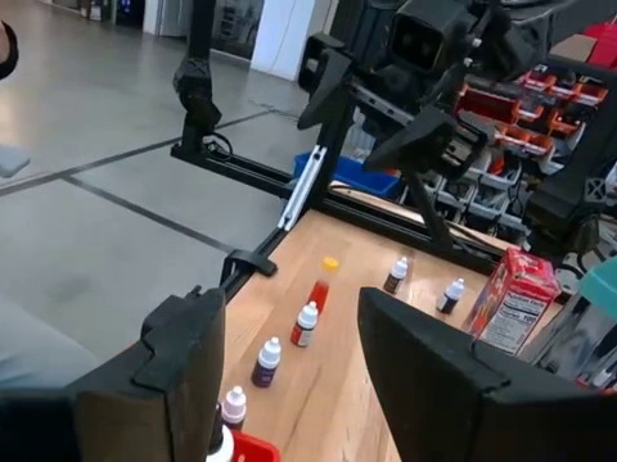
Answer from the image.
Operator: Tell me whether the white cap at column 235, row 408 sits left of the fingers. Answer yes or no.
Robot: yes
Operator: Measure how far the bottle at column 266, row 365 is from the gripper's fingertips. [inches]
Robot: 10 in
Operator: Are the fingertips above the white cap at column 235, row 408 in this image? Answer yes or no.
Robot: yes
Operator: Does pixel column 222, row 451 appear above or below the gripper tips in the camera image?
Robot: below
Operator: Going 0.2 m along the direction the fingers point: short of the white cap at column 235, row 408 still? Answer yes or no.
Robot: no
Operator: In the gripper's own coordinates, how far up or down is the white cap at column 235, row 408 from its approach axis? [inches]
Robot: down by 6 in
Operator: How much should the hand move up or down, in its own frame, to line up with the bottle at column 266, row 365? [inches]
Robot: down by 7 in
